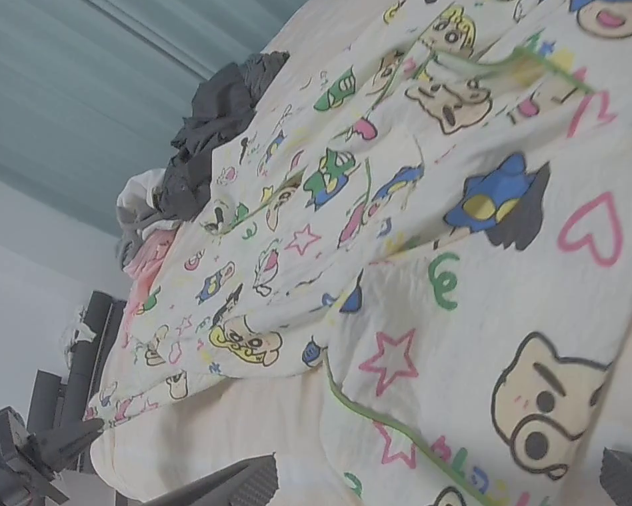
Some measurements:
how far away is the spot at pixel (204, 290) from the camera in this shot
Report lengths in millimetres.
387
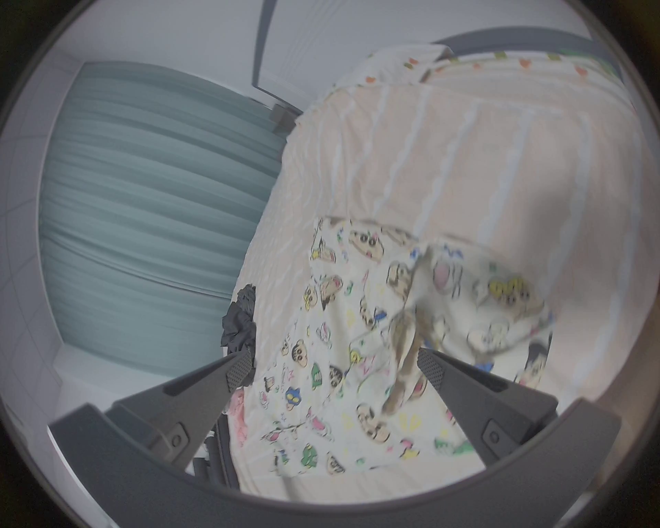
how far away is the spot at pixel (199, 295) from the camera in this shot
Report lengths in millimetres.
1490
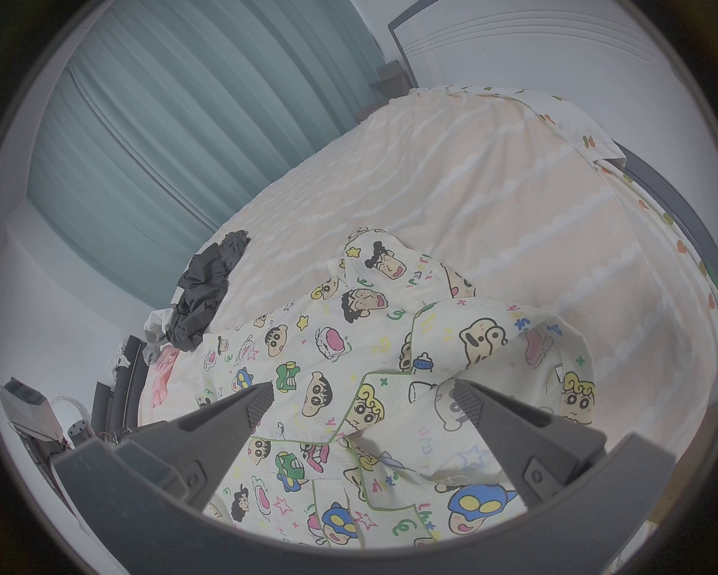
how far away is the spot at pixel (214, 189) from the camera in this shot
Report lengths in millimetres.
1132
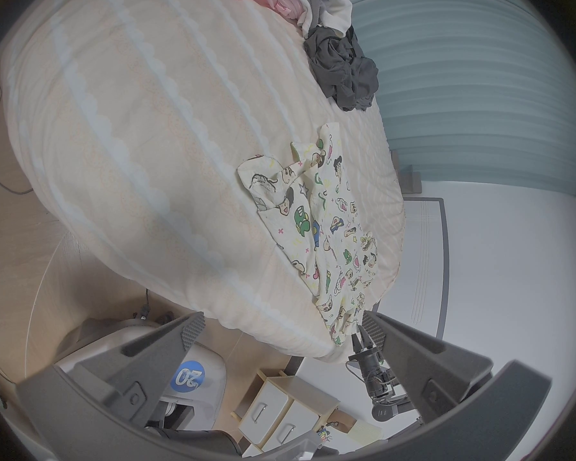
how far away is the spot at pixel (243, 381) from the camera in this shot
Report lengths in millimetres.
704
